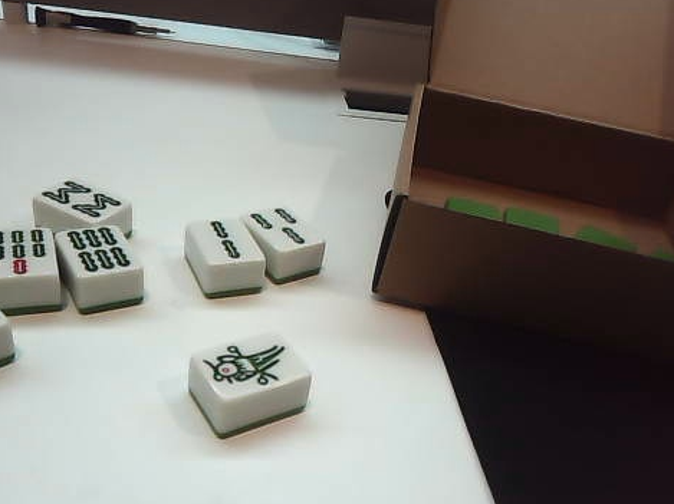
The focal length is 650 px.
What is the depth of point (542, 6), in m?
0.49
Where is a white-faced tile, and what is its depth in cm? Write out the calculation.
Pixel: (247, 384)
Opposite edges: (196, 400), (302, 363)
Apparent size = sqrt((302 - 196)**2 + (400 - 363)**2) = 112 px
Real size ~ 4.7 cm
Distance from the camera = focal length * real size / apparent size = 650 * 4.7 / 112 = 27.3 cm
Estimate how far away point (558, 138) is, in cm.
46.4
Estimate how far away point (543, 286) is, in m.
0.33
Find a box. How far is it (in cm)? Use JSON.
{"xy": [569, 96], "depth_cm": 47.1}
